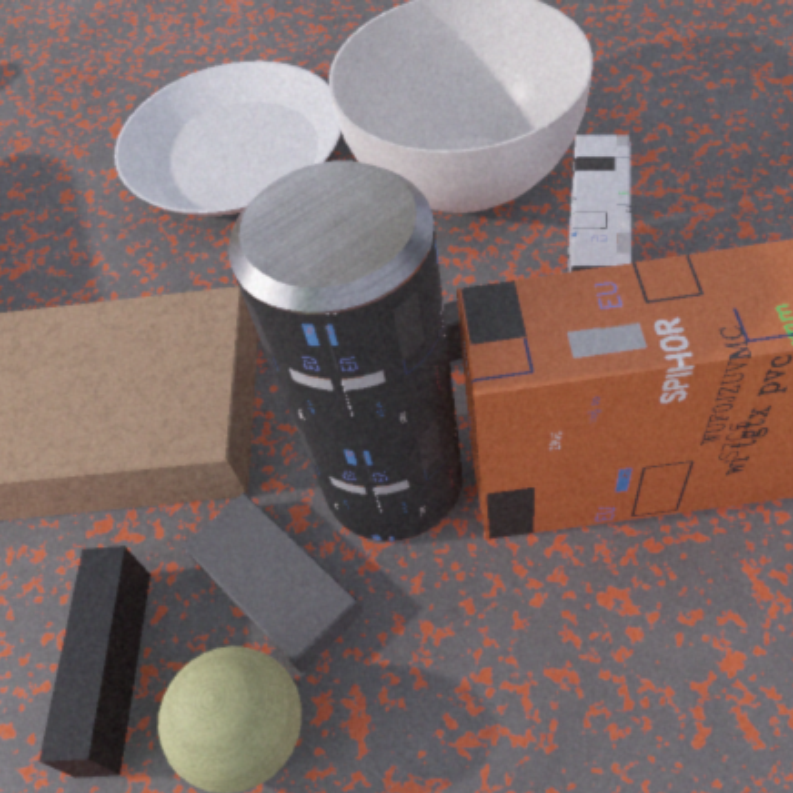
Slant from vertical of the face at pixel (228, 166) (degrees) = 90°
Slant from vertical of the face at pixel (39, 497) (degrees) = 0°
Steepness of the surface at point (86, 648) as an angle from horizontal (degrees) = 0°
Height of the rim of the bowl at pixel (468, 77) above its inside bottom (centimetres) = 5.7 centimetres
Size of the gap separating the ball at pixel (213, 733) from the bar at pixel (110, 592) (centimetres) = 2.1 centimetres
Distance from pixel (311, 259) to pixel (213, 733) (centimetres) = 13.5 centimetres
